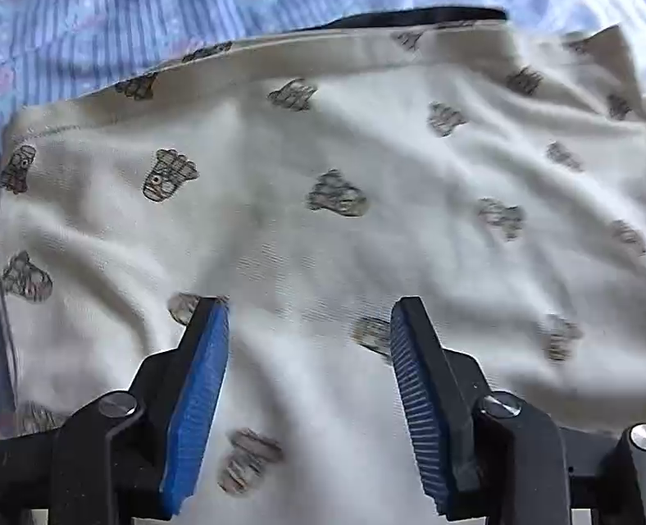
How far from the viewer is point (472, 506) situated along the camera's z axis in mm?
71

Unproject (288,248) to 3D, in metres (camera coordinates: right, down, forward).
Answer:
(-0.012, -0.005, 0.185)

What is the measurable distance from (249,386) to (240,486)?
3.3 cm

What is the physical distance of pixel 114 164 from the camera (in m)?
0.183

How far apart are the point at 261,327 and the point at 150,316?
3.8 cm

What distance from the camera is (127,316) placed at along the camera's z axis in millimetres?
160

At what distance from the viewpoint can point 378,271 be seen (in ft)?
0.609

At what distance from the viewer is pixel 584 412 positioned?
0.534ft

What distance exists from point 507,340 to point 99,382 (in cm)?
14.3

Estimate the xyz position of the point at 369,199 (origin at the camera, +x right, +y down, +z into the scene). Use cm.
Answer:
(1.8, -2.4, 19.5)

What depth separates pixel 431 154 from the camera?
0.672 ft

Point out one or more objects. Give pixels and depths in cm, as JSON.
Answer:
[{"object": "cream garment", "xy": [357, 216], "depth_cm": 19.2}]

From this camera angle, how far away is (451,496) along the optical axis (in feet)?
0.229

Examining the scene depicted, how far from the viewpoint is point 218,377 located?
11.2 centimetres

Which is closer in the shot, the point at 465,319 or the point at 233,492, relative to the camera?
the point at 233,492

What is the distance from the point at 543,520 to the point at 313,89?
0.183 m

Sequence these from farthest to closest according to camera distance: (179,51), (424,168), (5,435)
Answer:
(179,51) → (424,168) → (5,435)

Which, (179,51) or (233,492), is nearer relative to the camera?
(233,492)
